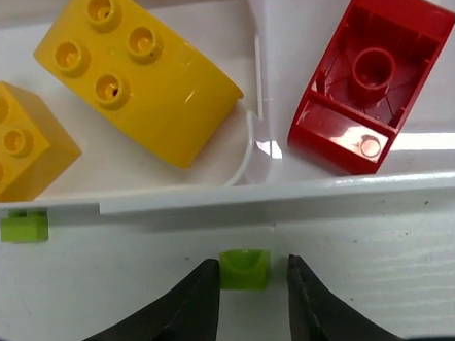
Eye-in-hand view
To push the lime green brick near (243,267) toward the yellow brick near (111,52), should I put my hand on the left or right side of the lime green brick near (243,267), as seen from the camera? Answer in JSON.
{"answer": "right"}
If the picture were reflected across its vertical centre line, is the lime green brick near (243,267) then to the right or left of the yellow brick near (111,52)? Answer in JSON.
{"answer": "left"}
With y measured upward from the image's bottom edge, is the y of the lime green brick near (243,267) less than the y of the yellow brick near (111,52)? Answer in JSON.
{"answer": "yes"}
